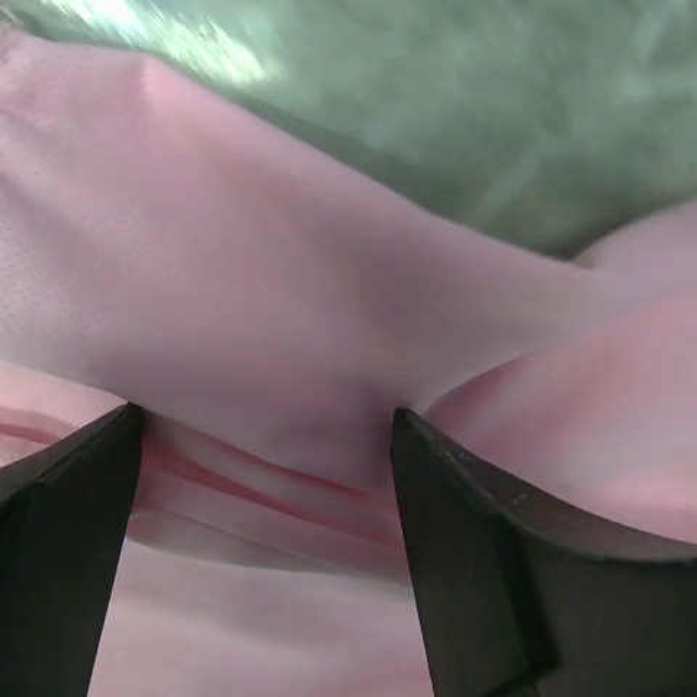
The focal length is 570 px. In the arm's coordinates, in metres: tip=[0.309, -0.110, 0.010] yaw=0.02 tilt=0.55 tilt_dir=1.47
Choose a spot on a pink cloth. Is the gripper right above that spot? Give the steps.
Pink cloth: at (66, 233)
Spot straight below the gripper: (265, 419)
Offset right in the image: about -0.044 m
Offset up in the image: about 0.050 m
Image right, in the arm's axes = (cos(yaw), sin(yaw)) = (cos(0.02), sin(0.02)) = (1.000, 0.020)
Image up, in the arm's axes = (-sin(yaw), cos(yaw)) = (-0.020, 1.000)
Move = offset right * image right + offset up * image up = -0.044 * (1.000, 0.020) + 0.050 * (-0.020, 1.000) = (-0.045, 0.049) m
New position = tip + move = (0.309, -0.110) + (-0.045, 0.049) = (0.264, -0.061) m
Distance to move = sqrt((-0.045)^2 + 0.049^2) = 0.067 m
Lined up (within 0.02 m)? 0.067 >= 0.02, so no
